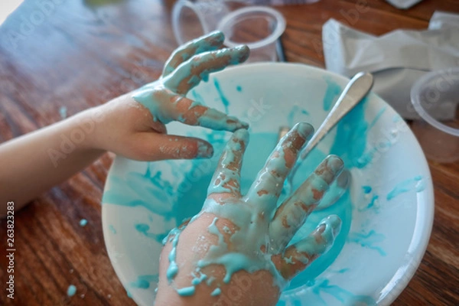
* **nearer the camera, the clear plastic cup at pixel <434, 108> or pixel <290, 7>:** the clear plastic cup at pixel <434, 108>
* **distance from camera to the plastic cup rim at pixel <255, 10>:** 55.2 centimeters
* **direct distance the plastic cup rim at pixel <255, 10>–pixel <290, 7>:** 4.6 centimeters
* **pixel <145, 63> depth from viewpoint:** 55.5 centimeters
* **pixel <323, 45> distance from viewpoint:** 51.2 centimeters
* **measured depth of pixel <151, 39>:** 58.0 centimeters
